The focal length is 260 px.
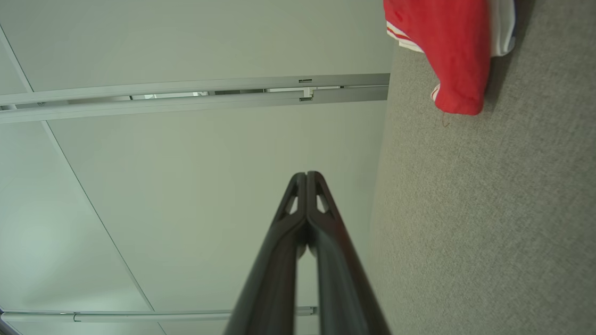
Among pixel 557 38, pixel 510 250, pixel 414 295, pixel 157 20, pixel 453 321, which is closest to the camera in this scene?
pixel 557 38

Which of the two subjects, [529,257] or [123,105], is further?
[123,105]

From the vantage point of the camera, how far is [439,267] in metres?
0.241

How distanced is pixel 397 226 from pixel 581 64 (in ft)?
0.830

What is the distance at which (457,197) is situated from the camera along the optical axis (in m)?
0.208

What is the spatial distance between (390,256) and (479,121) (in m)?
0.243

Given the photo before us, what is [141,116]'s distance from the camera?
47.6 centimetres

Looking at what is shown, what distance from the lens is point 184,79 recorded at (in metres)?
0.450

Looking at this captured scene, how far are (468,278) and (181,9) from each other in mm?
504

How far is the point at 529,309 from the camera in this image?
149 millimetres

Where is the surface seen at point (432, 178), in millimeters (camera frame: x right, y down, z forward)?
(125, 10, 243)

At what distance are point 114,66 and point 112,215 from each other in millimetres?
369

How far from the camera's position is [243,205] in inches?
23.24

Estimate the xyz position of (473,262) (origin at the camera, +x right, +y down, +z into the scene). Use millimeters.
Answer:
(130, 70, 194)

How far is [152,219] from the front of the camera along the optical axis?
599mm

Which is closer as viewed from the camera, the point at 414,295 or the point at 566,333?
the point at 566,333

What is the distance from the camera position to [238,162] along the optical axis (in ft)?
1.759

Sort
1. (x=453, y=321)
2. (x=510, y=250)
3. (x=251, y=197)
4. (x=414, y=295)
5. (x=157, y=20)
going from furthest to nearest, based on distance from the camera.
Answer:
1. (x=251, y=197)
2. (x=157, y=20)
3. (x=414, y=295)
4. (x=453, y=321)
5. (x=510, y=250)

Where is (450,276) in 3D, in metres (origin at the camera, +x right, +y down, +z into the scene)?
(0.130, 0.093, 0.223)

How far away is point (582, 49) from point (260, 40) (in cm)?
40.3

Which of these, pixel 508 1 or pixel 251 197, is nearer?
pixel 508 1

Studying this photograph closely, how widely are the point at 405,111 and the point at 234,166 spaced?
1.164ft

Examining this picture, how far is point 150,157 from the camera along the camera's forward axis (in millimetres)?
520
